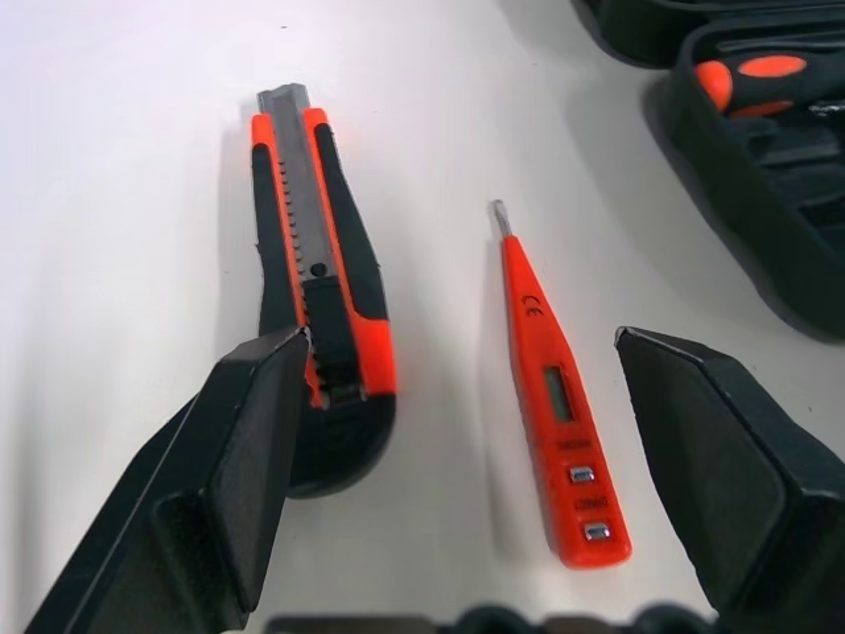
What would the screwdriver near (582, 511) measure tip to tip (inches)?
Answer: Measured end to end, the screwdriver near (582, 511) is approximately 3.9 inches.
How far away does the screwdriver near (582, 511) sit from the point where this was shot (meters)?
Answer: The screwdriver near (582, 511) has a depth from the camera of 0.130 meters.
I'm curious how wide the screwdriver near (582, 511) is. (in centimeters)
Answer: The screwdriver near (582, 511) has a width of 1.8 centimeters.
